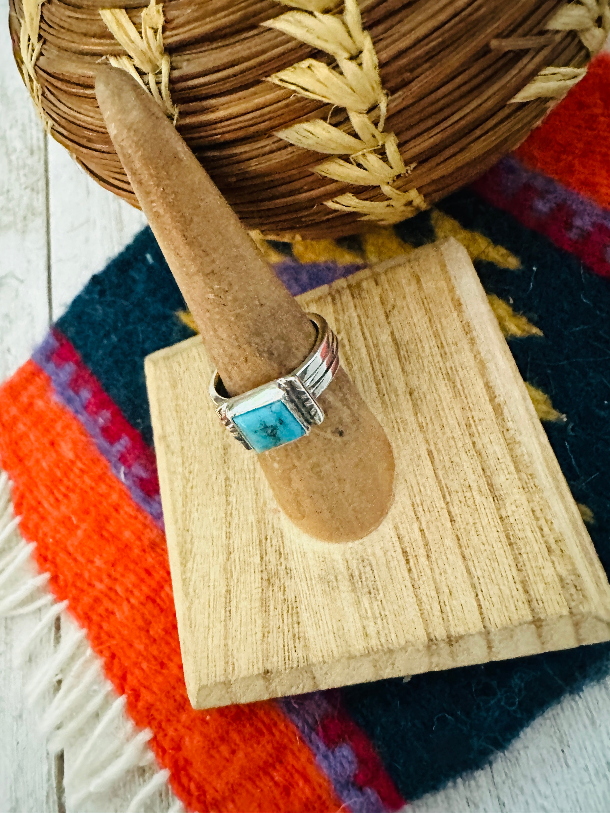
the silver ring how wide
No need to be exact.
2 cm
Judging by the image, how wide do you think the turquoise stone at (268, 426) is? No need to be exact.
1 cm
Find the distance between the silver ring and the camera. No need to be exact.
16 cm
